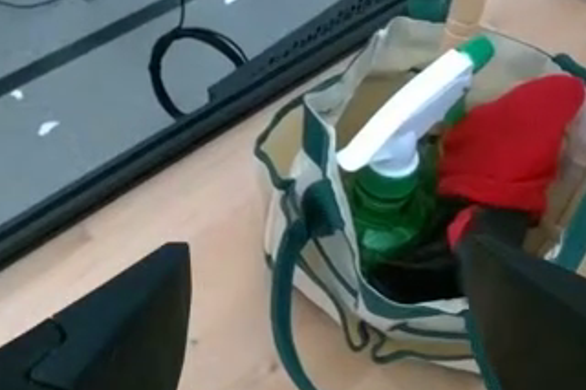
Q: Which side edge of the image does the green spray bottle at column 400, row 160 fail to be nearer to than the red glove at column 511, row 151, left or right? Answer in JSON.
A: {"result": "right"}
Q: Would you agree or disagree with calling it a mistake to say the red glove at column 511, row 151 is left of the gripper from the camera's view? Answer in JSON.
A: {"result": "agree"}
